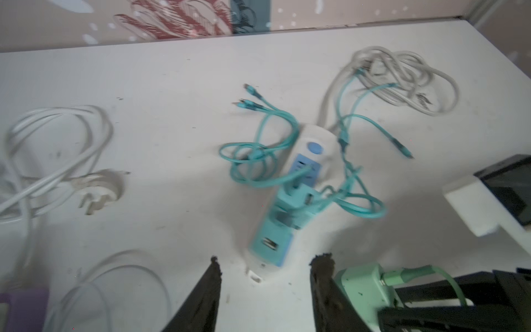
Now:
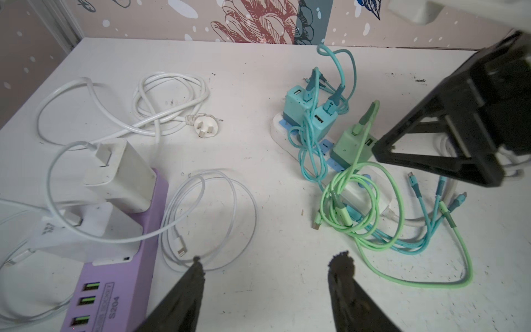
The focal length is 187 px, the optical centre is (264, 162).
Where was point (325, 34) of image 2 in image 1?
[269, 16]
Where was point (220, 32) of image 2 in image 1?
[131, 27]
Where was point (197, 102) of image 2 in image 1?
[90, 153]
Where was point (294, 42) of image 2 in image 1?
[233, 31]
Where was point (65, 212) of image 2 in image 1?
out of view
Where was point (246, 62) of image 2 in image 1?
[166, 73]
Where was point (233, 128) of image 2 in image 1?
[143, 183]
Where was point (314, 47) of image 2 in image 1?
[256, 38]
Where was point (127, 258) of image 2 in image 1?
out of view
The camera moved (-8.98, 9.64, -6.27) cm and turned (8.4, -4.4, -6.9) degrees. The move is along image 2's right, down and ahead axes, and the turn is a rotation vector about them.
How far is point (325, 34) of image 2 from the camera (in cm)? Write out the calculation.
In image 1: (269, 16)
Lens distortion: small, but non-square pixels can throw off triangulation
Depth by eye ≈ 51.3 cm
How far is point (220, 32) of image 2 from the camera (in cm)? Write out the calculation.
In image 1: (131, 27)
Lens distortion: small, but non-square pixels can throw off triangulation
Depth by eye ≈ 48.6 cm
